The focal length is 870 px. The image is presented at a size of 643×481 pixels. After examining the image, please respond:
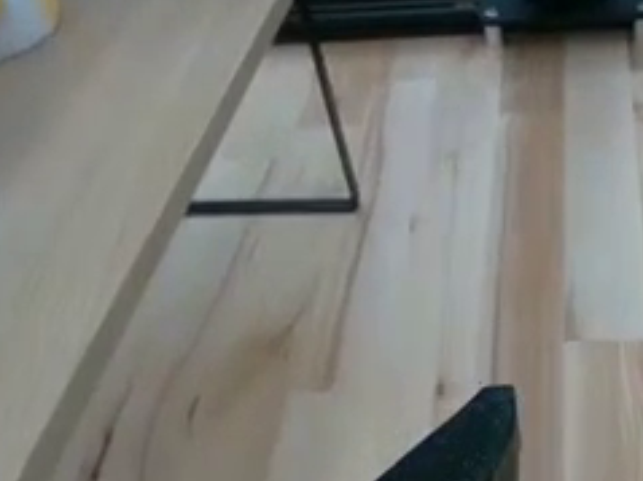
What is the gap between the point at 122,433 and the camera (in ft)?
1.442

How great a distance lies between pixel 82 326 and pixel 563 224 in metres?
0.284

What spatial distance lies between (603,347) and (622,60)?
26.1cm

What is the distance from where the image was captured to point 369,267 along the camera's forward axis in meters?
0.484

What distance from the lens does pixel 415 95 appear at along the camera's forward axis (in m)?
0.598

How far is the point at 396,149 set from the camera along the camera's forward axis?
0.559 m

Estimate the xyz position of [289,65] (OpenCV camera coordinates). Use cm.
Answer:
(-2.0, -12.7, 66.0)

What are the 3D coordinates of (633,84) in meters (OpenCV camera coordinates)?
(0.207, -0.105, 0.557)

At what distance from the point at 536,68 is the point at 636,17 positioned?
80 mm

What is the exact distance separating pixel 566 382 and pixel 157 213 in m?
0.200

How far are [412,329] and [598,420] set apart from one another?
110 mm

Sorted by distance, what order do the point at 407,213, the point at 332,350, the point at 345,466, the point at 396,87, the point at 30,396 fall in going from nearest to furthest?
the point at 30,396, the point at 345,466, the point at 332,350, the point at 407,213, the point at 396,87

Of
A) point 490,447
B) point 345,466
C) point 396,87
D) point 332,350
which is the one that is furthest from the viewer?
point 396,87

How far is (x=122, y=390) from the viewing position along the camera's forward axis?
1.512 ft

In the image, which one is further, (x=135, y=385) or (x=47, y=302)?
(x=135, y=385)

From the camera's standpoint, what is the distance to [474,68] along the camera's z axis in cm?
60.9

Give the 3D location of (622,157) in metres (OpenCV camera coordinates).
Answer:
(0.181, -0.051, 0.506)

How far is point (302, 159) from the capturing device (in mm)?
573

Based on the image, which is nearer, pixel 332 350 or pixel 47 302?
pixel 47 302

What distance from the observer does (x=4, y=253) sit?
1.022 feet

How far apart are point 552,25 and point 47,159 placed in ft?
1.269

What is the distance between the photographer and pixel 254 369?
0.450 metres

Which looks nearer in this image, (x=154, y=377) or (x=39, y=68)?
(x=39, y=68)
